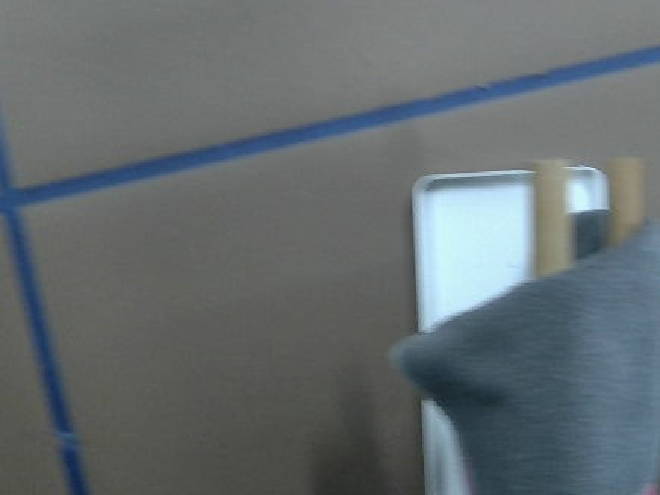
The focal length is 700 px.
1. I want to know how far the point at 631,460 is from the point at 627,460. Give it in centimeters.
0.3 cm
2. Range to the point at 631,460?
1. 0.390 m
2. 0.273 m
2
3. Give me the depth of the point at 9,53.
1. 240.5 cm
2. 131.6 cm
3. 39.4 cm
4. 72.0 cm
3
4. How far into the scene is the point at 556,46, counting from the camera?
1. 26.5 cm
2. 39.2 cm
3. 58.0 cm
2
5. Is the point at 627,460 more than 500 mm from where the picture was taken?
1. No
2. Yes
1
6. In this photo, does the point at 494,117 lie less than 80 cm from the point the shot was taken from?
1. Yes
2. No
1
